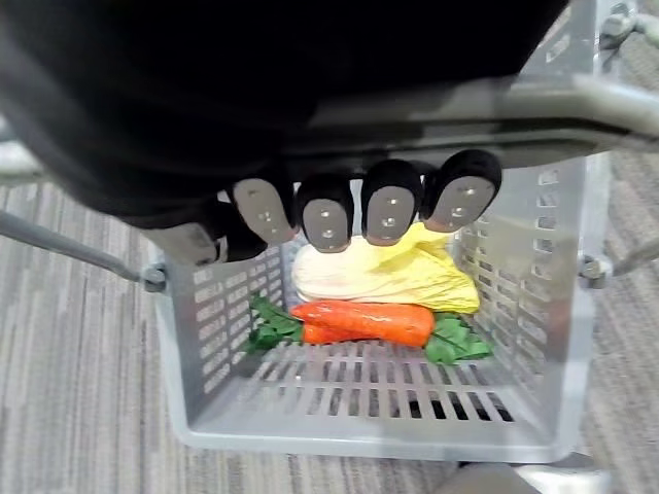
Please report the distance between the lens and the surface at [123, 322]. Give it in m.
The camera is separated from the surface at [123, 322] by 0.698 m.

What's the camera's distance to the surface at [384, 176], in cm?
The distance from the camera to the surface at [384, 176] is 7.8 cm.

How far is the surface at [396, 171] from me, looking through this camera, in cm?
The camera sees the surface at [396, 171] at a depth of 7.8 cm.

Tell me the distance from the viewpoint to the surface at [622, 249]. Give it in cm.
The depth of the surface at [622, 249] is 50.8 cm.

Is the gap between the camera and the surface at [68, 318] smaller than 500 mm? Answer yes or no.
no

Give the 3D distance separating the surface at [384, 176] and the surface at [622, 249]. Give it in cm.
The real-world distance between the surface at [384, 176] and the surface at [622, 249] is approximately 64.6 cm.

